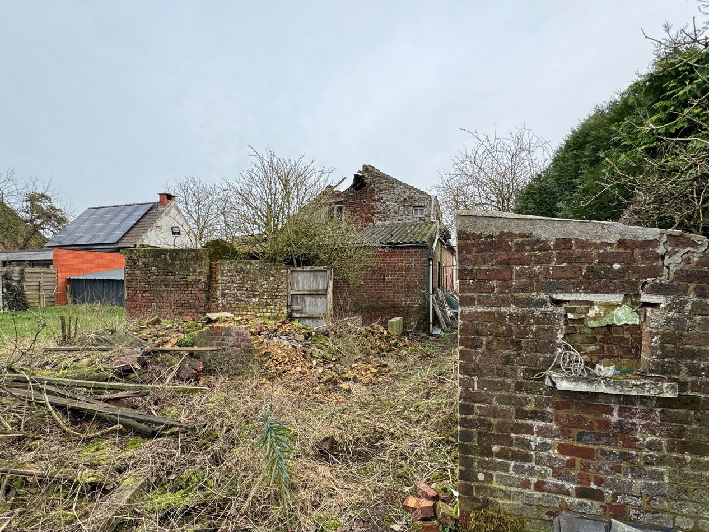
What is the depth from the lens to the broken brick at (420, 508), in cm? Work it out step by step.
Edges: (403, 507), (434, 507)
True span across the view: about 22.5 cm
Span in pixels = 434 - 403 = 31 px
Focal length: about 370 px
Depth = focal length * true span / span in pixels = 370 * 22.5 / 31 = 268.5 cm
